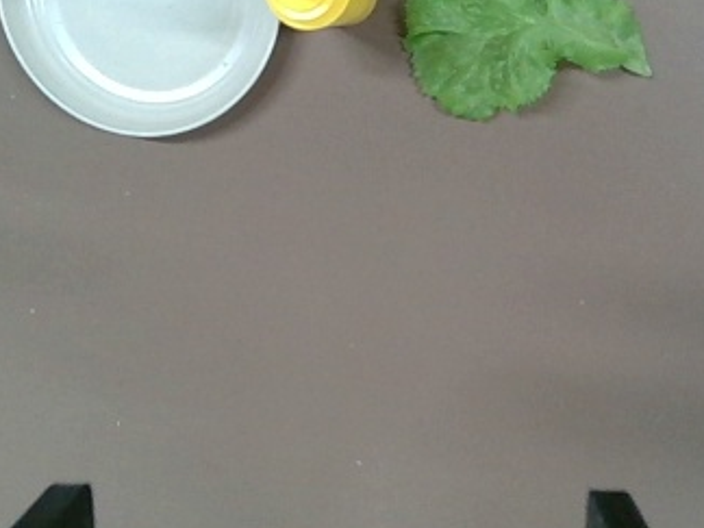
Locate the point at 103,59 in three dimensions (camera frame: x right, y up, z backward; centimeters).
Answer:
(-17.6, 14.5, -59.7)

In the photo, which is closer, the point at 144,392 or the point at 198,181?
the point at 198,181

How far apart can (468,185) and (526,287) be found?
8.7 centimetres

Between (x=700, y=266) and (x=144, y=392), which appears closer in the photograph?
(x=700, y=266)

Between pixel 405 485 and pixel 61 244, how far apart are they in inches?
12.67

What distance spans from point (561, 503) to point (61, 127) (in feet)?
1.548

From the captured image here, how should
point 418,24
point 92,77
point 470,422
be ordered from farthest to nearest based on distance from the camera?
point 470,422, point 92,77, point 418,24

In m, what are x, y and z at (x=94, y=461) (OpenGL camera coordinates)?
(-0.205, -0.157, -0.697)

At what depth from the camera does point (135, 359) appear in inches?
26.29

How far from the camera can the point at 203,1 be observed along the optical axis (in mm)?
579

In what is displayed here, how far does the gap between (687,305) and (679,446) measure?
0.366ft

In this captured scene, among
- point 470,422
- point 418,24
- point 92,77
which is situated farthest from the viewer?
point 470,422

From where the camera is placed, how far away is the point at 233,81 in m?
0.581

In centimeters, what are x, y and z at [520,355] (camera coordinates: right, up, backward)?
(12.6, -6.7, -62.6)

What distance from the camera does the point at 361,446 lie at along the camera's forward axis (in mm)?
663

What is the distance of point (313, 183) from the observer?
24.05 inches

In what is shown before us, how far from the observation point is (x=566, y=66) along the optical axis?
1.854 feet

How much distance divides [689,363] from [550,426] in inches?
4.46

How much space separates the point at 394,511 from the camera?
0.675m

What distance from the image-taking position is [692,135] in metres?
0.567

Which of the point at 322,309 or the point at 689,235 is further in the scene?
the point at 322,309

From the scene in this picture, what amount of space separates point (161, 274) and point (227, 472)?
16.7cm

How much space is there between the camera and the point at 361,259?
0.622m
